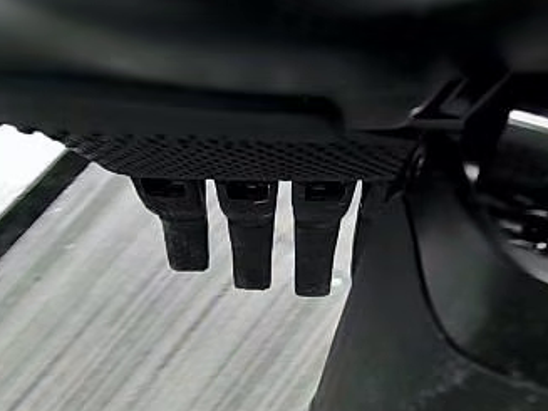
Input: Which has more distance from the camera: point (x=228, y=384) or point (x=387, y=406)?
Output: point (x=228, y=384)
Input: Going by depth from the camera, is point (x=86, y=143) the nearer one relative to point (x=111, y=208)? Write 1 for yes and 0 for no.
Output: 1
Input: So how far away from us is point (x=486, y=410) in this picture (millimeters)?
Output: 72 mm
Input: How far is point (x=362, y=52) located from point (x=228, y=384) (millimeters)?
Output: 648 mm
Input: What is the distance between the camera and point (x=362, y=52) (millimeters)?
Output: 58 mm
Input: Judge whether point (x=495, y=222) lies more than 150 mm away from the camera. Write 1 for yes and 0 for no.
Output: 0
